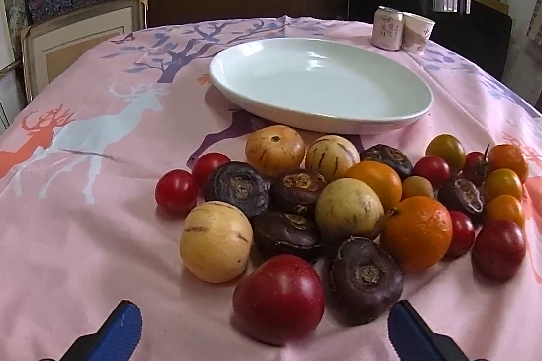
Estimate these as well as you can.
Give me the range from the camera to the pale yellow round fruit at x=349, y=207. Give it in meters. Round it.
Measured from the camera, the pale yellow round fruit at x=349, y=207 is 0.15 metres away.
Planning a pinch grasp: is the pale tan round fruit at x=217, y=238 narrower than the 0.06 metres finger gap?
yes
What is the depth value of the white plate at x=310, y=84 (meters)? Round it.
The distance between the camera and the white plate at x=310, y=84 comes out to 0.34 metres.
